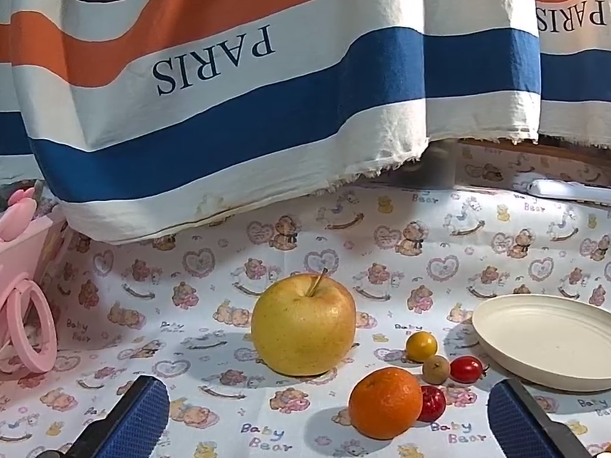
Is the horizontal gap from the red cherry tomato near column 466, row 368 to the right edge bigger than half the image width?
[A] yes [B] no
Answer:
B
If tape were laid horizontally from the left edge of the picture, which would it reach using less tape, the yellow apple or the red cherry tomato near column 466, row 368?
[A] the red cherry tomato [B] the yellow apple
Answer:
B
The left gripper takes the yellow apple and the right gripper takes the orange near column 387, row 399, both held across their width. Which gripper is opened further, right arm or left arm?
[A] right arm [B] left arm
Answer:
B
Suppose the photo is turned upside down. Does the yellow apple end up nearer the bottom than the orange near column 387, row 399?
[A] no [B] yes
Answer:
B
